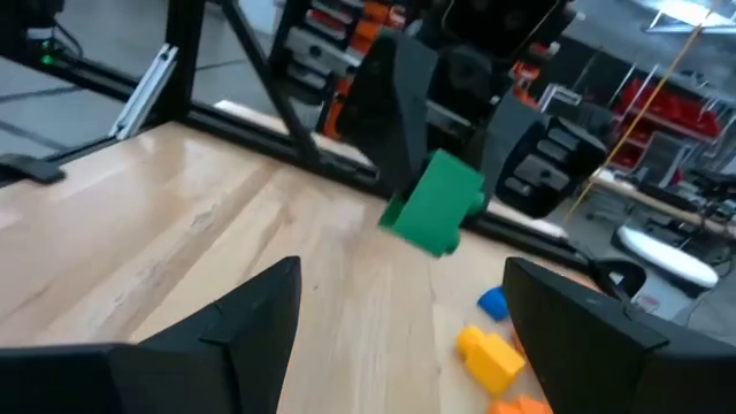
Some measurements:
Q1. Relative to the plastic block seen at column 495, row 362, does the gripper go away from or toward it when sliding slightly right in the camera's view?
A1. Toward

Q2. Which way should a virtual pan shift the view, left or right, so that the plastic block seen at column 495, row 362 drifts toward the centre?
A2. Right

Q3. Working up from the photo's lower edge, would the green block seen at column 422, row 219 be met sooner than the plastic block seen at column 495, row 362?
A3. No

